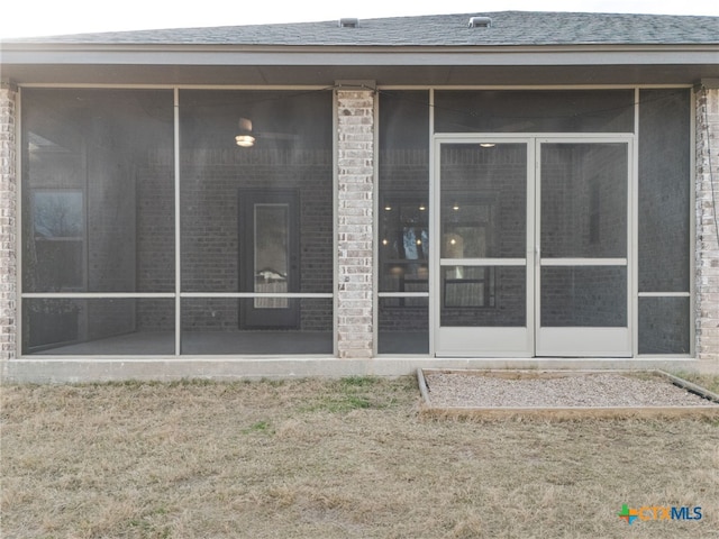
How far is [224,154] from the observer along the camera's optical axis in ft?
20.1

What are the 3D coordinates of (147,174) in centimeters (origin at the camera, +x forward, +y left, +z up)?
(626, 246, 110)

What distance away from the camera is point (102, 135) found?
19.6 feet

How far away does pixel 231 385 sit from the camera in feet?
18.2

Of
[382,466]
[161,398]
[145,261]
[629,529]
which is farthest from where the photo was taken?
[145,261]

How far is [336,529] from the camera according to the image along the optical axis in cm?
261

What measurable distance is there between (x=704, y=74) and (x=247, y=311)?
5.55 meters

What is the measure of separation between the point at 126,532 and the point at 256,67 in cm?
435

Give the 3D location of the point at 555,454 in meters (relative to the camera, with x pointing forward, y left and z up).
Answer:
(3.56, -1.30, -1.22)

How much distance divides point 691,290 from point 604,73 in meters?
2.50

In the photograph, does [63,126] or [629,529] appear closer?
[629,529]

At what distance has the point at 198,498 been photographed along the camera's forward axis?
292cm

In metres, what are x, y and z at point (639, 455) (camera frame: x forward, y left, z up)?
(3.54, -1.84, -1.22)

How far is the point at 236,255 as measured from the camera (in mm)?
6562

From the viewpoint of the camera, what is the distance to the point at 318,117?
598 centimetres

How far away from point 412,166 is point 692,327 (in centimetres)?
349

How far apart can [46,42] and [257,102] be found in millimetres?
2078

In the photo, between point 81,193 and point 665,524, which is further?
point 81,193

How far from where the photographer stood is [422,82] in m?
5.78

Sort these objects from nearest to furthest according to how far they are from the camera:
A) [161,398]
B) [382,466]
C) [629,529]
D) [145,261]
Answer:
[629,529], [382,466], [161,398], [145,261]

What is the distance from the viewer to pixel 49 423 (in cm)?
425

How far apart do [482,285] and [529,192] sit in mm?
1142

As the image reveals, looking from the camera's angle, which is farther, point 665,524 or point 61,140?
point 61,140
